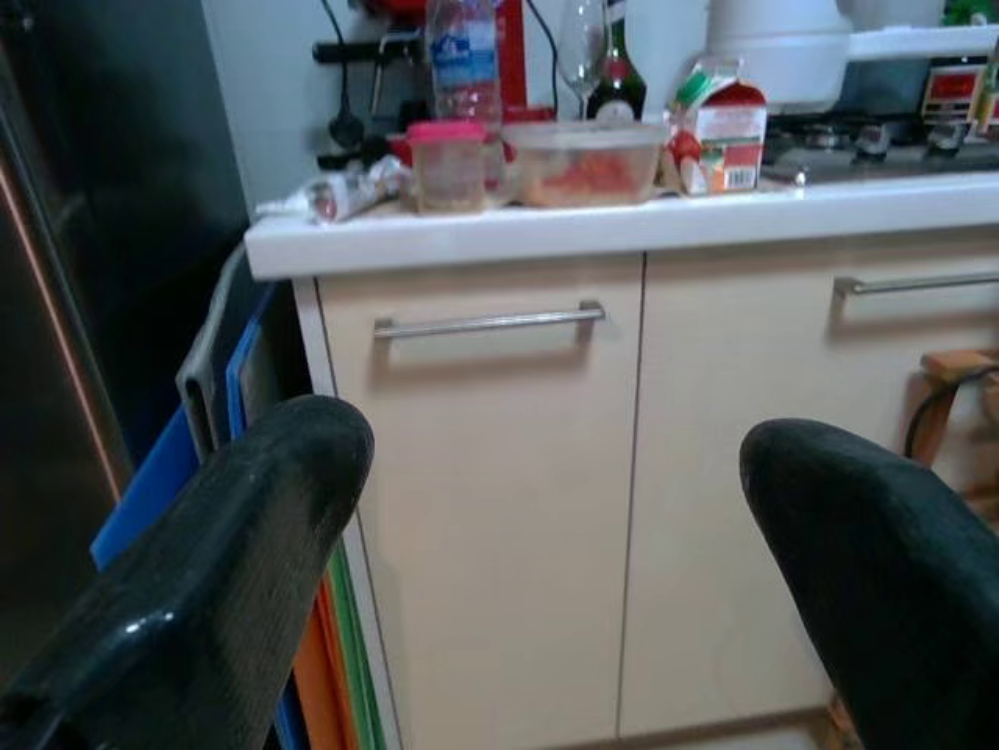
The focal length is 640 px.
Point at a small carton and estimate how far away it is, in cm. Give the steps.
Location: (725, 136)
Opposite edges: (707, 194), (726, 61)
Size in the image = √((726 − 707)² + (194 − 61)²) = 134 px
Actual size ≈ 11.4 cm
Depth = focal length × actual size ÷ size in the image = 640 × 11.4 ÷ 134 = 54.4 cm
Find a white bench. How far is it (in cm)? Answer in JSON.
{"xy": [625, 224], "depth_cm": 53.0}
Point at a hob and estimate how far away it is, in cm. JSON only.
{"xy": [874, 139], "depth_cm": 60.5}
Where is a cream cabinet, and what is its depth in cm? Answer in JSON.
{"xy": [515, 516], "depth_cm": 66.4}
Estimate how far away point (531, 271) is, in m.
0.549
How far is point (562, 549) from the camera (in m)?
0.692
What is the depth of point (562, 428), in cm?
62.4
